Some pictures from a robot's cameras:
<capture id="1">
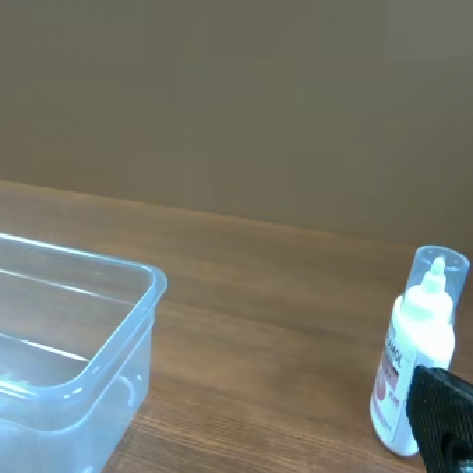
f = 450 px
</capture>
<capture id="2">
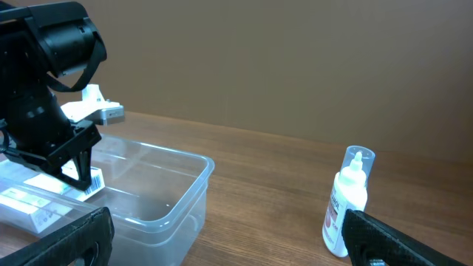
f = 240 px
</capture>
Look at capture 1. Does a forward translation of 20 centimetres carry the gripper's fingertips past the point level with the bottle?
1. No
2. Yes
2

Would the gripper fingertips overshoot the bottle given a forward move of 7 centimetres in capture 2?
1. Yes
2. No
2

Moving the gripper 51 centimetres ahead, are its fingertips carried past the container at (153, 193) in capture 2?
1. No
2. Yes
2

